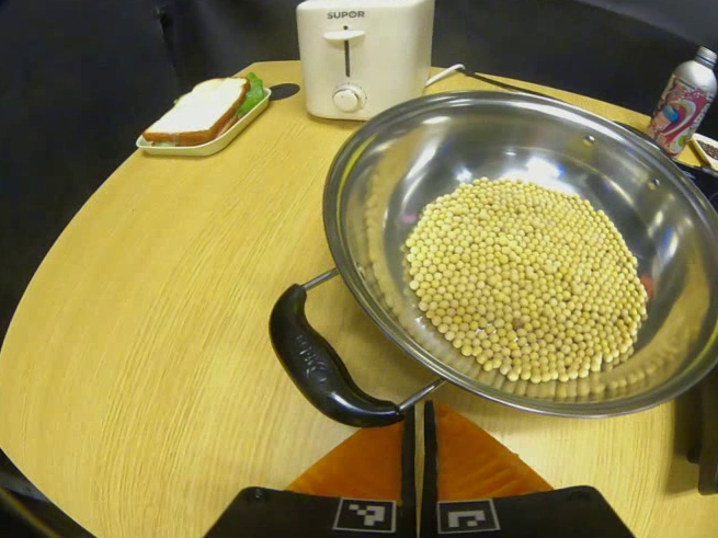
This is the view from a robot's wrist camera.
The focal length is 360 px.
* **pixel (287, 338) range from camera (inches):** 5.8
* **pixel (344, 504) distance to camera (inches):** 2.7
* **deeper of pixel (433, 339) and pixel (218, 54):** pixel (218, 54)
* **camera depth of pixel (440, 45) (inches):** 19.6
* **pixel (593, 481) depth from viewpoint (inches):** 5.1
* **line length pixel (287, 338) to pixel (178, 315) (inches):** 5.0
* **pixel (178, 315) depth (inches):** 8.9
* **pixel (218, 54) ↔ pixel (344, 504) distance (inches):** 31.7
